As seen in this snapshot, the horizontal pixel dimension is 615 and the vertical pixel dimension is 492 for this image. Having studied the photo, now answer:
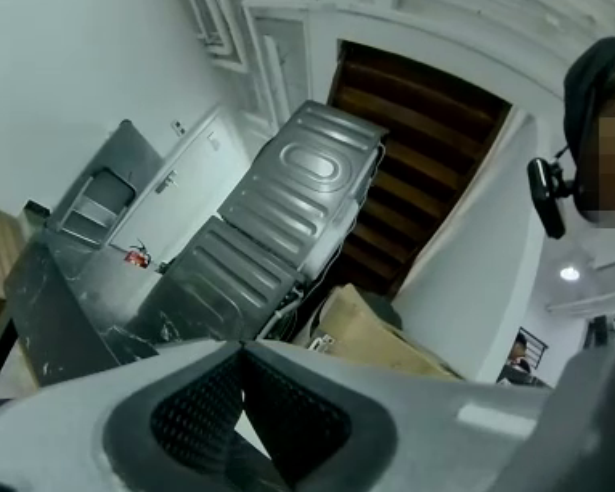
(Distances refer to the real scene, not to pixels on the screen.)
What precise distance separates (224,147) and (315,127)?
2152mm

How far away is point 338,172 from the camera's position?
112.1 centimetres

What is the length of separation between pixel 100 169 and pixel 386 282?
295.4 centimetres

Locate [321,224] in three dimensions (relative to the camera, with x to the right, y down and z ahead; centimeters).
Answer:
(6.4, -9.3, 105.8)

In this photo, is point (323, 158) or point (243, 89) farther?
point (243, 89)

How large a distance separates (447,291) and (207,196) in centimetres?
291.2

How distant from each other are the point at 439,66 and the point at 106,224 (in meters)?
2.878

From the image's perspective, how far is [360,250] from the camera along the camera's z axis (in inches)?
104.90

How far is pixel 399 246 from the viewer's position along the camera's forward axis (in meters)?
2.412

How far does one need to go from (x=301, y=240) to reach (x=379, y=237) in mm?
1594

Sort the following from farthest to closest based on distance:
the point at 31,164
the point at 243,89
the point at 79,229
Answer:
the point at 243,89, the point at 79,229, the point at 31,164

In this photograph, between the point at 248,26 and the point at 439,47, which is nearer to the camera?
the point at 439,47

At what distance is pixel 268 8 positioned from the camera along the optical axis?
1.344 meters

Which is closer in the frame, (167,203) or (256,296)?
(256,296)

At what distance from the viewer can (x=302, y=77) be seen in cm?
199.3

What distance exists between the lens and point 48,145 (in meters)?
1.025

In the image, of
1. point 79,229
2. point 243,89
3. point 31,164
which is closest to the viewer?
point 31,164

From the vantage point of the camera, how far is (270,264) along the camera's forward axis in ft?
3.333

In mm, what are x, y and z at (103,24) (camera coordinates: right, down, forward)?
(-1349, -1598, 899)

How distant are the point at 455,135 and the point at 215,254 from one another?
186.0 centimetres

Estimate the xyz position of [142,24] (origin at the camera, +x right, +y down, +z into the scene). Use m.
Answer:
(-1.193, -1.763, 1.148)

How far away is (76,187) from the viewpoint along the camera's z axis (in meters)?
1.285

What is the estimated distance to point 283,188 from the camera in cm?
110.6
